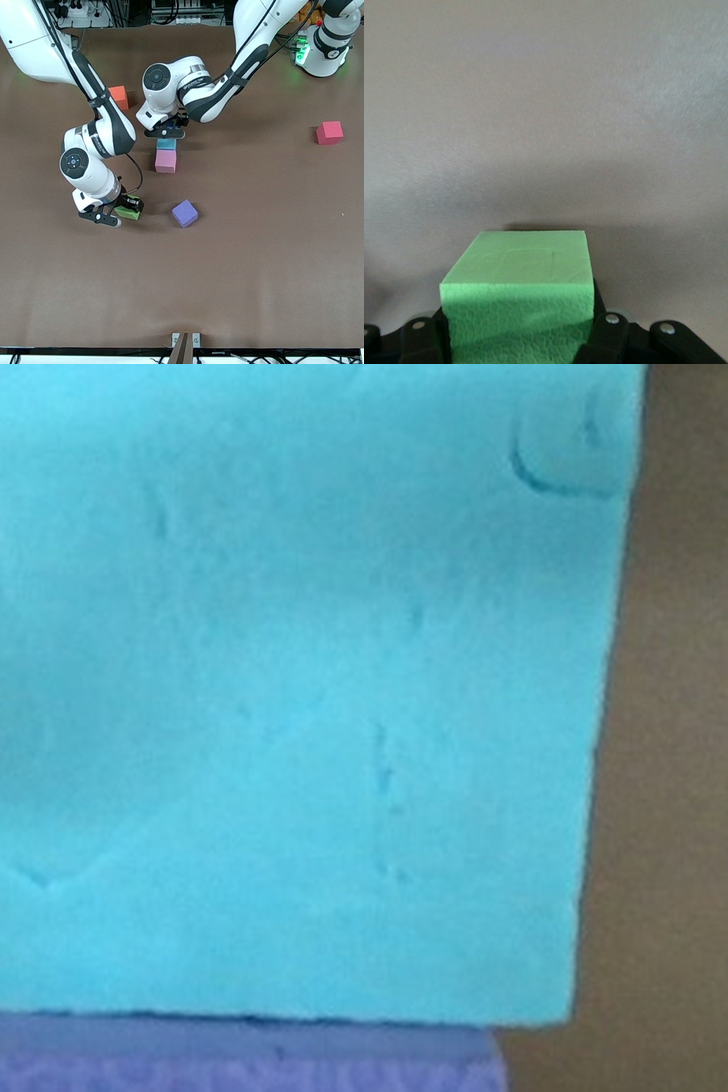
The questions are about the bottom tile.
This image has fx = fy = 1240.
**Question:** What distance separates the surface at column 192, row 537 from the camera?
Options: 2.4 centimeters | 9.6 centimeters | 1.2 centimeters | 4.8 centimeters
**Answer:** 9.6 centimeters

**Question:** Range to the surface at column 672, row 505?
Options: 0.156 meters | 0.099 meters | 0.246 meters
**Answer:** 0.156 meters

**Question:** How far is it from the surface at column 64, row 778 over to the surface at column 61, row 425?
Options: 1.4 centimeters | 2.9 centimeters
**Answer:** 2.9 centimeters

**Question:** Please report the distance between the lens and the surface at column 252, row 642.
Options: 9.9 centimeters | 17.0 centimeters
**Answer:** 9.9 centimeters

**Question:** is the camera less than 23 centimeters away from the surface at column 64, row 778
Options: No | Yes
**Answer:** Yes

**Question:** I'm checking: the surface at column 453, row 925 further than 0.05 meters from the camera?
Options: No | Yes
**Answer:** Yes

